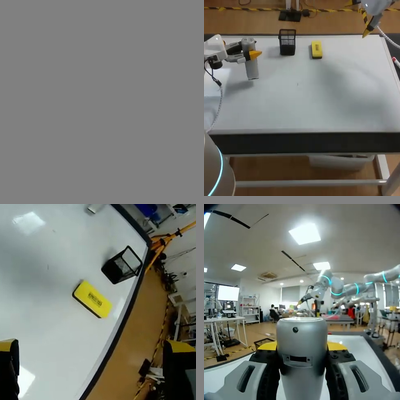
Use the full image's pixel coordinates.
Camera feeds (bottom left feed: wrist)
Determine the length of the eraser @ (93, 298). Estimated 116 mm.
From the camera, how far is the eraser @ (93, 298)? Its depth is about 336 mm.
